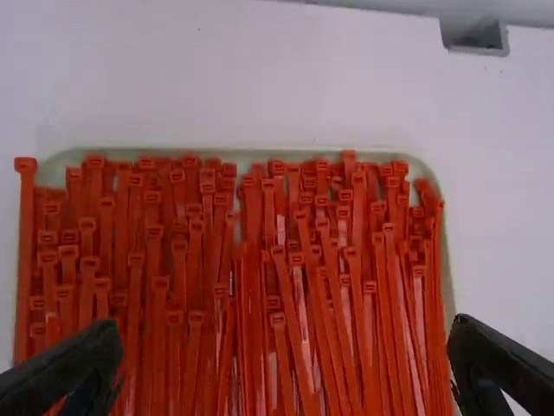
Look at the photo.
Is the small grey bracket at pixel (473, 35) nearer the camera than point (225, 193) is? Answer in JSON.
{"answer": false}

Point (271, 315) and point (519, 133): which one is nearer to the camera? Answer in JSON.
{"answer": "point (271, 315)"}

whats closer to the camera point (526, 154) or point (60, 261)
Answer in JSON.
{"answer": "point (60, 261)"}

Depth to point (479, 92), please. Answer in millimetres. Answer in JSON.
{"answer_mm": 281}

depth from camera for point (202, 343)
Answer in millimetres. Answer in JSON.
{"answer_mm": 192}

